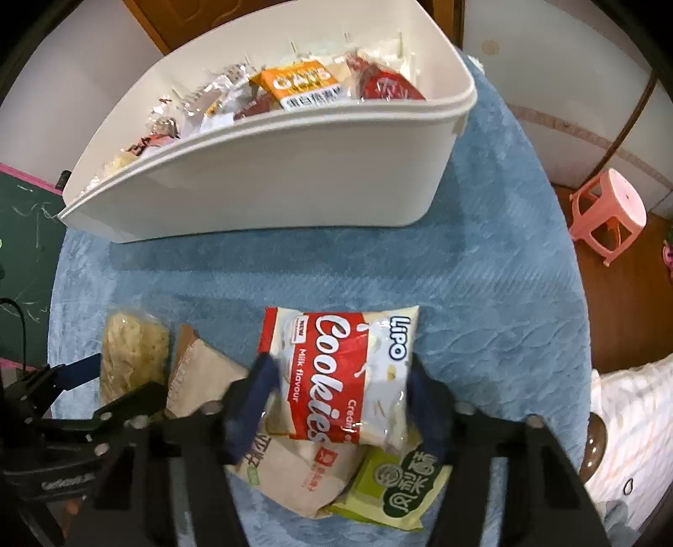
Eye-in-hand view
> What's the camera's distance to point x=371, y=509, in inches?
I'd estimate 3.5 in.
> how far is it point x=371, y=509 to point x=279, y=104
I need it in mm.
Best guess: 226 mm.
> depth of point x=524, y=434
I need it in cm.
I'd estimate 5.7 cm.
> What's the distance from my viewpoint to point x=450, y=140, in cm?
Depth: 7.3 cm.
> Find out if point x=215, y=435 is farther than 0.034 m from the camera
Yes
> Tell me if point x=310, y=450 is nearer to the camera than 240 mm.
Yes
